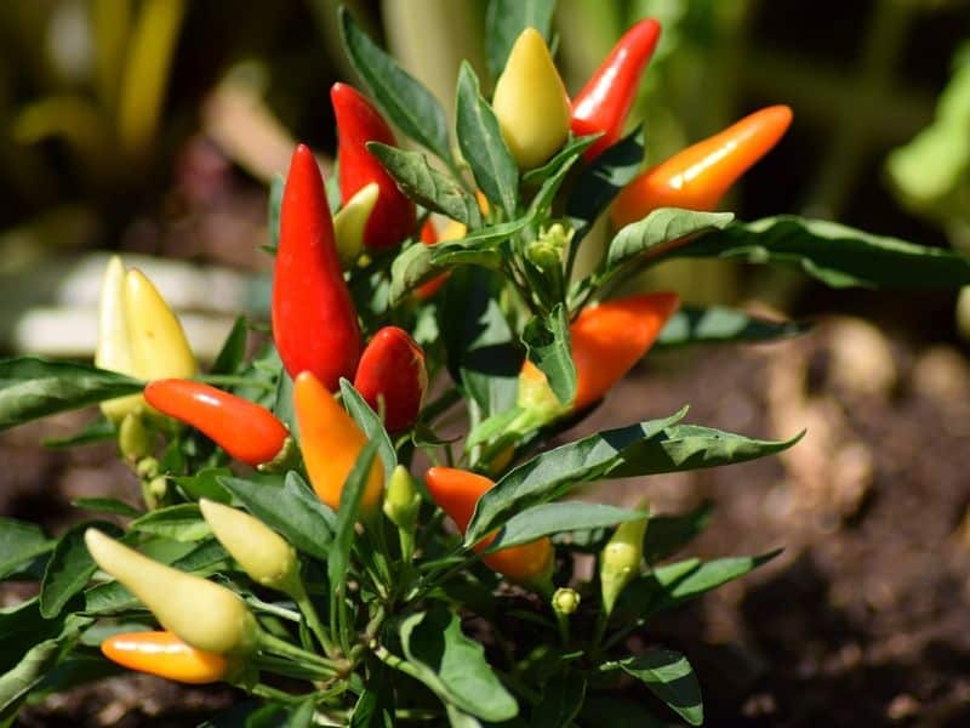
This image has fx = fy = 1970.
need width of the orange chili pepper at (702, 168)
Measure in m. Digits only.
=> 0.013
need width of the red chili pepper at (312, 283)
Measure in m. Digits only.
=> 0.014
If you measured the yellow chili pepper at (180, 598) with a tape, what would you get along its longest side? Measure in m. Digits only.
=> 0.038
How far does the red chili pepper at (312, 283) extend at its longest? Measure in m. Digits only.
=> 0.049
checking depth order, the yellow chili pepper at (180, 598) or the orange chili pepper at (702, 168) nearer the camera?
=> yellow chili pepper
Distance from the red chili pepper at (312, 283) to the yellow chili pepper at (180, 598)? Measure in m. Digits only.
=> 0.074
